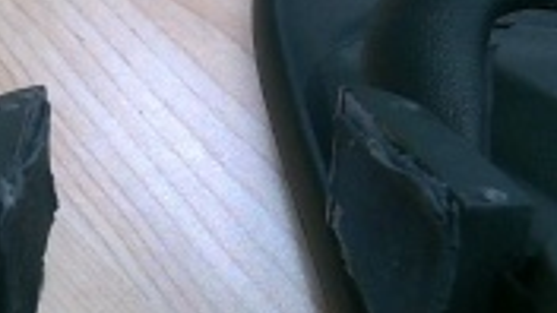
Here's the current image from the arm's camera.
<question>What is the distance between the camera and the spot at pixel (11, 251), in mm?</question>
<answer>About 71 millimeters from the camera.</answer>
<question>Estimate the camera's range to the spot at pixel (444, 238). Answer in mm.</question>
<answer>Maybe 78 millimeters.</answer>
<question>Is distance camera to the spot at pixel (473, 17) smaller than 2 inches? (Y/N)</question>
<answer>N</answer>
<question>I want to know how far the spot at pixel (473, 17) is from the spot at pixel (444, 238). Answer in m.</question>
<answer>approx 0.067 meters</answer>
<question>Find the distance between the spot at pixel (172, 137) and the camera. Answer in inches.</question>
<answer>That's 7.5 inches.</answer>
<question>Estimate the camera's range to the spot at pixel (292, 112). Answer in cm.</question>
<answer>Approximately 17.4 centimeters.</answer>
